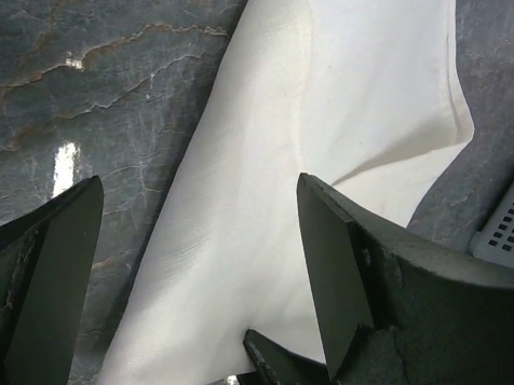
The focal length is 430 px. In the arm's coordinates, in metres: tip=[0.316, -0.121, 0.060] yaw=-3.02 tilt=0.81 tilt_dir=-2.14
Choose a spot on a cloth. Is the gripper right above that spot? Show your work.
Cloth: at (338, 88)
Where the gripper would land: (134, 147)
Offset right in the picture ≈ 0.138 m
Offset up in the picture ≈ 0.012 m
Picture right, in the arm's axes = (cos(yaw), sin(yaw)) = (cos(-3.02), sin(-3.02)) = (-0.993, -0.121)
Picture up, in the arm's axes = (-sin(yaw), cos(yaw)) = (0.121, -0.993)
Move = offset right × picture right + offset up × picture up = 0.138 × (-0.993, -0.121) + 0.012 × (0.121, -0.993) = (-0.136, -0.029) m
New position = tip + move = (0.316, -0.121) + (-0.136, -0.029) = (0.180, -0.150) m
Length of the move = √((-0.136)² + (-0.029)²) = 0.139 m
Lined up (within 0.02 m)? 0.139 ≥ 0.02, so no
